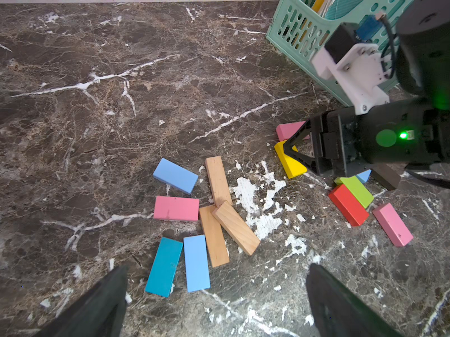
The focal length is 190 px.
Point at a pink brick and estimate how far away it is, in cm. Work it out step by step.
Position in the image: (388, 218)
Edges: (384, 230), (401, 219)
Apparent span = sqrt((401 - 384)^2 + (230 - 219)^2) = 20 px
Actual span: about 3.4 cm
Distance = focal length * actual span / apparent span = 190 * 3.4 / 20 = 32.3 cm
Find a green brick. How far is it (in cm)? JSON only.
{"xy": [352, 183], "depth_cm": 32.2}
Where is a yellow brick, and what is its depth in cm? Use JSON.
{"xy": [294, 169], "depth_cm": 31.1}
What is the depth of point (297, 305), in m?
0.259
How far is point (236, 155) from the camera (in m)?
0.321
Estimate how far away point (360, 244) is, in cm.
30.4
